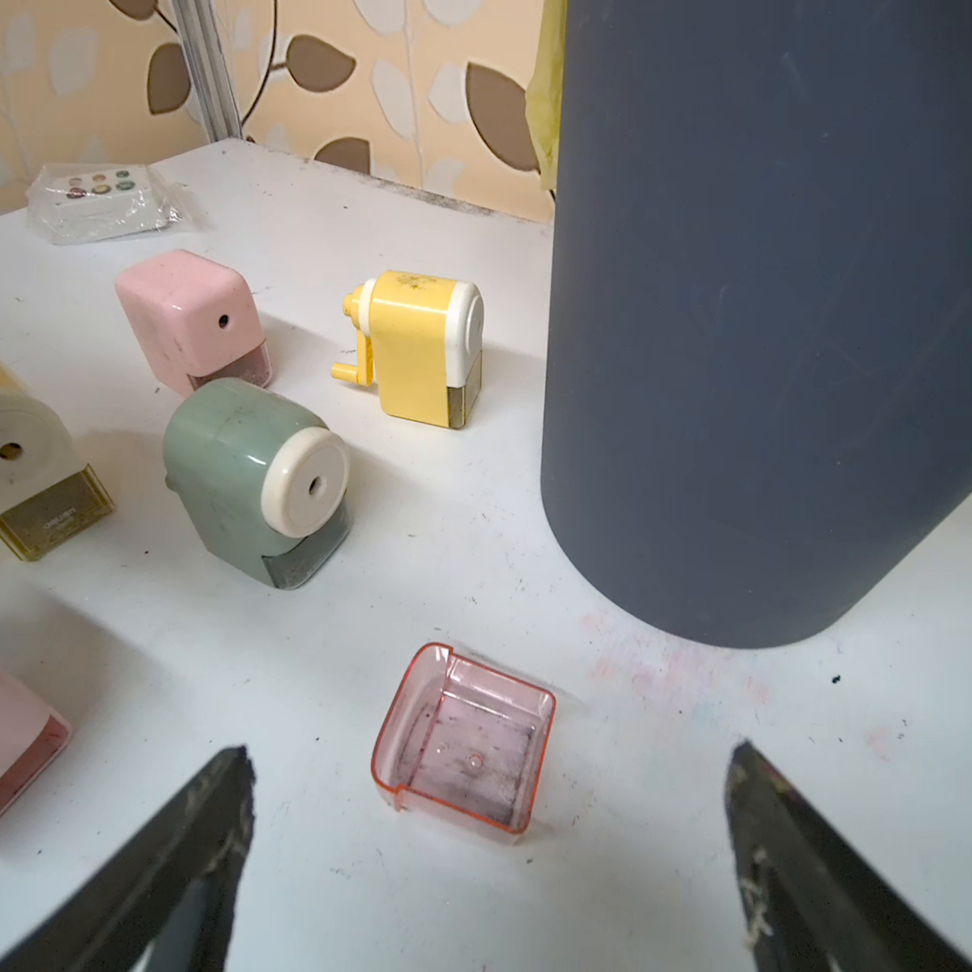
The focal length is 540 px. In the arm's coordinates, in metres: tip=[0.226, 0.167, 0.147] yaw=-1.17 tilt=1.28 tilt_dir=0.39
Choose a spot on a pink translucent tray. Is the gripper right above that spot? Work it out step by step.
Pink translucent tray: pixel (463, 734)
Spot straight below the gripper: (478, 942)
Offset right in the picture ~ -0.008 m
Offset up in the picture ~ 0.068 m
Picture right, in the arm's axes = (cos(yaw), sin(yaw)) = (cos(-1.17), sin(-1.17)) = (0.390, -0.921)
Picture up, in the arm's axes = (-sin(yaw), cos(yaw)) = (0.921, 0.390)
Move = offset right * picture right + offset up * picture up = -0.008 * (0.390, -0.921) + 0.068 * (0.921, 0.390) = (0.060, 0.034) m
New position = tip + move = (0.226, 0.167) + (0.060, 0.034) = (0.286, 0.201) m
Distance to move = sqrt(0.060**2 + 0.034**2) = 0.069 m
Lined up (within 0.02 m)? 0.069 >= 0.02, so no
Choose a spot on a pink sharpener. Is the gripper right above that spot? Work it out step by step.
Pink sharpener: pixel (188, 301)
Spot straight below the gripper: (478, 942)
Offset right in the picture ~ -0.181 m
Offset up in the picture ~ 0.266 m
Picture right, in the arm's axes = (cos(yaw), sin(yaw)) = (cos(-1.17), sin(-1.17)) = (0.390, -0.921)
Picture up, in the arm's axes = (-sin(yaw), cos(yaw)) = (0.921, 0.390)
Move = offset right * picture right + offset up * picture up = -0.181 * (0.390, -0.921) + 0.266 * (0.921, 0.390) = (0.174, 0.270) m
New position = tip + move = (0.226, 0.167) + (0.174, 0.270) = (0.400, 0.437) m
Distance to move = sqrt(0.174**2 + 0.270**2) = 0.321 m
Lined up (within 0.02 m)? 0.321 >= 0.02, so no
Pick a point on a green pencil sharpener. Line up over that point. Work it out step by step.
Green pencil sharpener: pixel (253, 454)
Spot straight below the gripper: (478, 942)
Offset right in the picture ~ -0.101 m
Offset up in the picture ~ 0.141 m
Picture right, in the arm's axes = (cos(yaw), sin(yaw)) = (cos(-1.17), sin(-1.17)) = (0.390, -0.921)
Picture up, in the arm's axes = (-sin(yaw), cos(yaw)) = (0.921, 0.390)
Move = offset right * picture right + offset up * picture up = -0.101 * (0.390, -0.921) + 0.141 * (0.921, 0.390) = (0.090, 0.148) m
New position = tip + move = (0.226, 0.167) + (0.090, 0.148) = (0.316, 0.315) m
Distance to move = sqrt(0.090**2 + 0.148**2) = 0.173 m
Lined up before the move (within 0.02 m)? 0.173 >= 0.02, so no
